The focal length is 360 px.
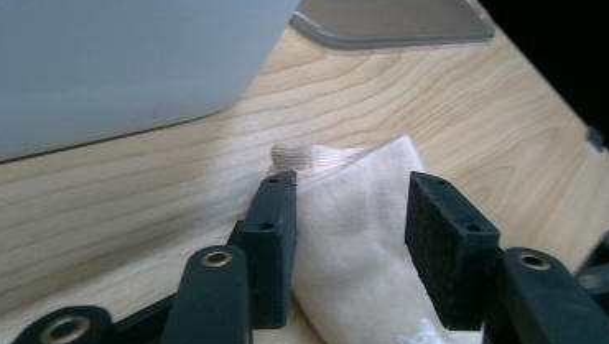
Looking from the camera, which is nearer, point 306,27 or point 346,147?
point 346,147

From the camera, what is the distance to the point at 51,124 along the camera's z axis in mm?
99

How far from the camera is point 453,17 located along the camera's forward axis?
0.367 metres

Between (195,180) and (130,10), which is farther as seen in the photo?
(195,180)

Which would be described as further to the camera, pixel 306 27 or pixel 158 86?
pixel 306 27

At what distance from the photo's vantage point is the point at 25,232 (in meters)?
0.099

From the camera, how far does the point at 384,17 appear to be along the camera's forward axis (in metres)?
0.281

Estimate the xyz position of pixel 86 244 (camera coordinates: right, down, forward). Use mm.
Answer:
(-63, 21, 104)

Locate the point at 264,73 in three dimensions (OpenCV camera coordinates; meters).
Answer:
(-0.020, -0.049, 0.180)

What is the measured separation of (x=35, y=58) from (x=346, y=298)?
9.2cm

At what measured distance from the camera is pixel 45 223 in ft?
0.337

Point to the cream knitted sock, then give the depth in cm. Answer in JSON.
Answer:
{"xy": [364, 255], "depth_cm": 10.2}

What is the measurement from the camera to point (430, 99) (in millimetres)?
251

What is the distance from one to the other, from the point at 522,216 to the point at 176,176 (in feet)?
0.716

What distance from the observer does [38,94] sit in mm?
87

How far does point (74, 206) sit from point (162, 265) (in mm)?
31

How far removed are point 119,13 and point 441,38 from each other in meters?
0.300

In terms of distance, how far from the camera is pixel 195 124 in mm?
144
